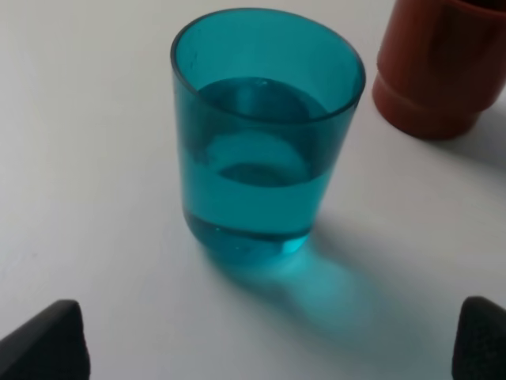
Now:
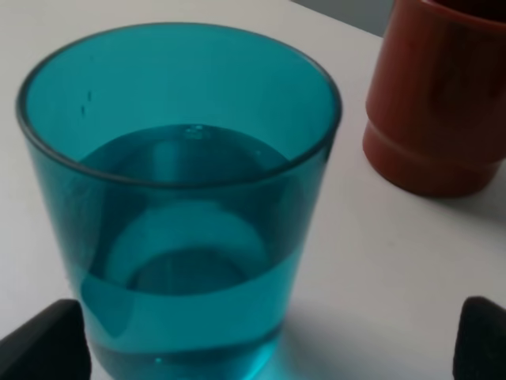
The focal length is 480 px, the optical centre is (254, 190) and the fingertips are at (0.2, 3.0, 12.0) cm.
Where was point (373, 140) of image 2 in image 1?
[381, 90]
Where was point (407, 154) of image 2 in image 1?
[408, 104]
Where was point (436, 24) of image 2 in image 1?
[433, 5]
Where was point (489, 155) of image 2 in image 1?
[474, 106]
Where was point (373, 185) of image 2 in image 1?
[380, 129]
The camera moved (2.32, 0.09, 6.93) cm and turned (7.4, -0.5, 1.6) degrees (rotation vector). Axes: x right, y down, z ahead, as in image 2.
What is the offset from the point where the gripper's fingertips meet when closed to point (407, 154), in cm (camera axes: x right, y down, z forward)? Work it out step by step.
Match in image 1: (408, 104)
Lens distortion: small
Without the rotation = (408, 104) rotated by (-7.4, 0.5, -1.6) degrees = (409, 162)
Disparity in y = 162 - 154 = 8 px, too small to triangulate
Depth ≈ 23.4 cm
Right of the camera = (x - centre x) * depth / focal length = (407 - 254) * 23.4 / 480 = 7.5 cm
Down from the camera = (y - centre y) * depth / focal length = (154 - 190) * 23.4 / 480 = -1.8 cm
From the fingertips = (right, down, depth) - fingertips = (7.5, -1.8, 23.4) - (0.2, 3.0, 12.0) = (7.3, -4.8, 11.4) cm
If I closed now, would that point be between the fingertips? no
